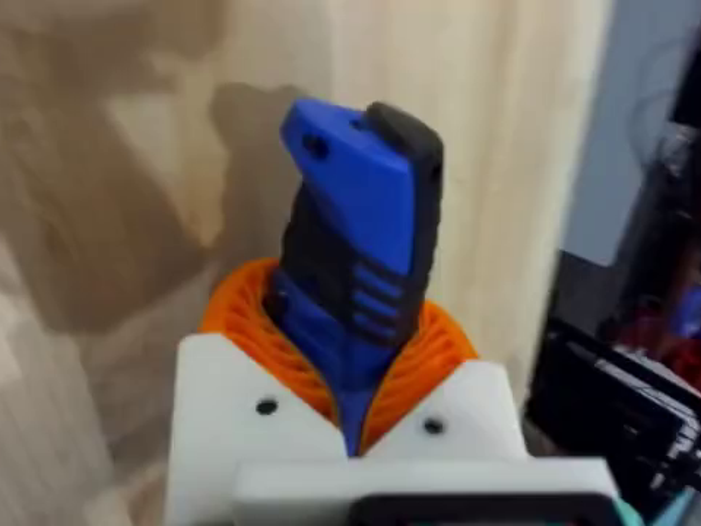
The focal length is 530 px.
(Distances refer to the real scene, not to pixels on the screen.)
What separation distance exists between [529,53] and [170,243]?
0.708ft

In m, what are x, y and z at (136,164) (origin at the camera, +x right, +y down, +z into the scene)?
(-0.069, -0.032, 0.173)

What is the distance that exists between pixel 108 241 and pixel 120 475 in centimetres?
10.6

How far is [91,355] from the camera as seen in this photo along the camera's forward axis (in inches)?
7.47

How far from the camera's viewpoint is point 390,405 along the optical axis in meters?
0.132

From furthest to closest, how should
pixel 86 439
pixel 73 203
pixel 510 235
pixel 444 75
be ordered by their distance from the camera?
pixel 510 235
pixel 444 75
pixel 86 439
pixel 73 203

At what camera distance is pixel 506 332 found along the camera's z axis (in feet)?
1.348

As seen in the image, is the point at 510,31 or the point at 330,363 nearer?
the point at 330,363

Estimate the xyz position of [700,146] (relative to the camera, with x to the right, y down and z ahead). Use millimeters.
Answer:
(698, -232, 1056)

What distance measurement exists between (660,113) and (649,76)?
0.268 feet

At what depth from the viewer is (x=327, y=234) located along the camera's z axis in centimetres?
14.2

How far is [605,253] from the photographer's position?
1.252 m

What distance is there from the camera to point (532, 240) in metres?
0.377

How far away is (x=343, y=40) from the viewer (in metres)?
0.206

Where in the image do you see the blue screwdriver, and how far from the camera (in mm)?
(357,206), 134 mm

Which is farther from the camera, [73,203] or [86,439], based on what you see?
[86,439]

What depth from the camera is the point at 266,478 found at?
0.331 feet

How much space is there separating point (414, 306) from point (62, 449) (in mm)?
145
